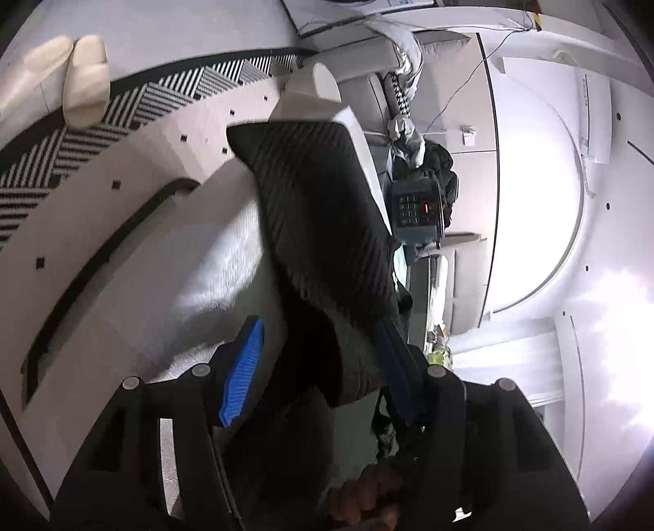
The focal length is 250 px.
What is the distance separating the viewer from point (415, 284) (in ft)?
8.130

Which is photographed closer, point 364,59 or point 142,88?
point 142,88

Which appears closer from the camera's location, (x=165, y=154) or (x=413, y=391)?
(x=413, y=391)

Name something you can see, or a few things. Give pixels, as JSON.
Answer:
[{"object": "patterned rug", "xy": [123, 119]}]

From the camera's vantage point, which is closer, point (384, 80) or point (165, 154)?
point (165, 154)

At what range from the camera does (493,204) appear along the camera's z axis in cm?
229.8

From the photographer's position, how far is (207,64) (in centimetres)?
63.4

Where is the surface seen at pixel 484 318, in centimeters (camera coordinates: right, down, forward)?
(274.1, 103.1, 348.2)

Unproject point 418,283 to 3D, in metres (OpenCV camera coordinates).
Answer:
(1.010, 0.274, 2.478)

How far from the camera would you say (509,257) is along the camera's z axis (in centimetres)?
263.8

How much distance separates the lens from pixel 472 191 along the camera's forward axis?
230.1cm

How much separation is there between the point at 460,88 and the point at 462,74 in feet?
0.485

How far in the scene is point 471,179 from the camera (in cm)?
221.1

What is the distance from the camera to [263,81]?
0.934 metres

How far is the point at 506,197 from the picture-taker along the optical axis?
2184 mm

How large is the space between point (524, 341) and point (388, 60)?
14.174 ft

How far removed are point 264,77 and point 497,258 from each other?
10.630 feet

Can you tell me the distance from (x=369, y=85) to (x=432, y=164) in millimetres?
809
